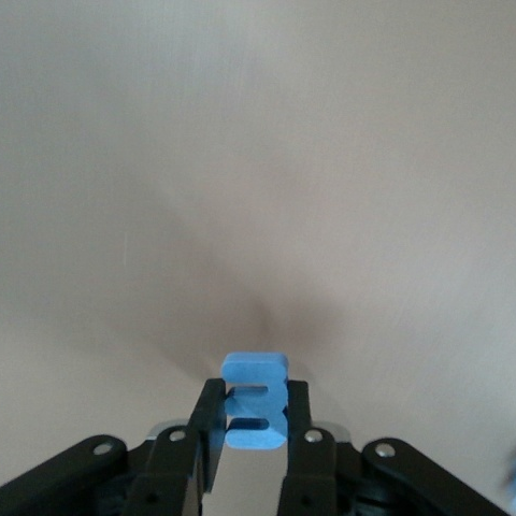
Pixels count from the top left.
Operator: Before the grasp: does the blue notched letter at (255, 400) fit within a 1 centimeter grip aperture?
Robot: no
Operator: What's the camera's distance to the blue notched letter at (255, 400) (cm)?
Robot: 14.9 centimeters
